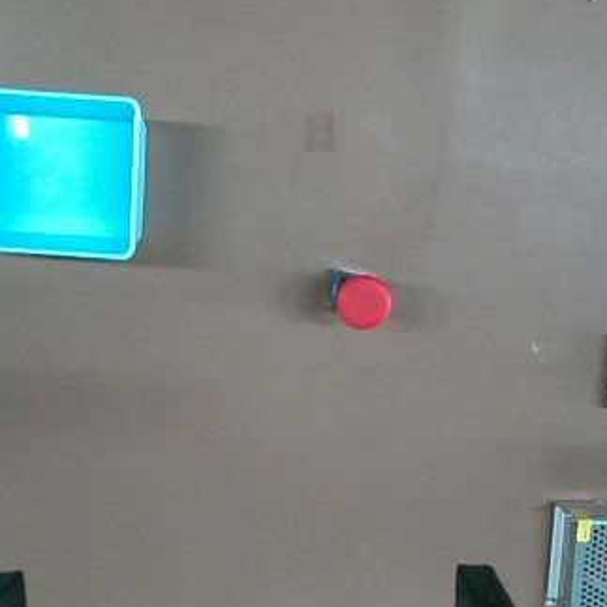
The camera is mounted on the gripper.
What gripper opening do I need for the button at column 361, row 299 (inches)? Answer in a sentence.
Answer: I'd put it at 1.8 in.
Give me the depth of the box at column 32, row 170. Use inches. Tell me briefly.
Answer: 21.9 in from the camera.
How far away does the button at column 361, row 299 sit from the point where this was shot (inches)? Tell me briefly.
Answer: Close to 19.9 in.
